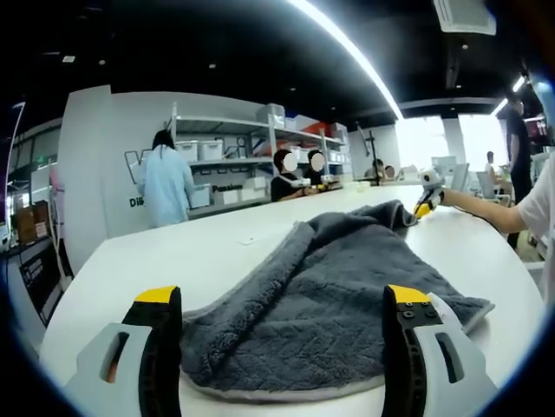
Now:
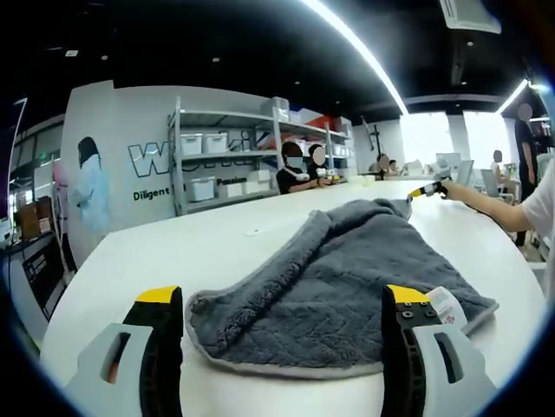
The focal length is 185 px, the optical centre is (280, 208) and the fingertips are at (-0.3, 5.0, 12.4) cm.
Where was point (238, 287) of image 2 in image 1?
[219, 304]
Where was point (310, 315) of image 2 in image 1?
[296, 335]
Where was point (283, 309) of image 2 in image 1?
[267, 329]
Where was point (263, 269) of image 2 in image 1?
[244, 285]
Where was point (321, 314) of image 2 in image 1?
[308, 334]
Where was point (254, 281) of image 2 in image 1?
[235, 299]
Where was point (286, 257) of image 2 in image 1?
[268, 273]
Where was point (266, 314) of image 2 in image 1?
[250, 335]
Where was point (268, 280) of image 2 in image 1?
[249, 300]
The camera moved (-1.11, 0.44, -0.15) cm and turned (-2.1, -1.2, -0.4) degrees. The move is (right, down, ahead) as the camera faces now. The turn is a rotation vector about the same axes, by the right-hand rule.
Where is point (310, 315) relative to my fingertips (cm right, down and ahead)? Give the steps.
Same point in image 1: (296, 335)
Lens distortion: too large to triangulate
Depth ≈ 13.6 cm
Right of the camera ≈ 2.5 cm
Down from the camera ≈ 9.0 cm
Offset = (right, down, depth) − fingertips = (2.5, 9.0, 13.6) − (-0.3, 5.0, 12.4) = (2.8, 4.0, 1.2) cm
Would the fingertips close on that exact spot? no
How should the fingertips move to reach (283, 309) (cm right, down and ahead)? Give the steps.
Same point in image 1: (267, 329)
Lens distortion: too large to triangulate
Depth ≈ 14.8 cm
Right of the camera ≈ 0.2 cm
Down from the camera ≈ 9.0 cm
Offset = (right, down, depth) − fingertips = (0.2, 9.0, 14.8) − (-0.3, 5.0, 12.4) = (0.5, 4.0, 2.4) cm
Would the fingertips close on that exact spot? no
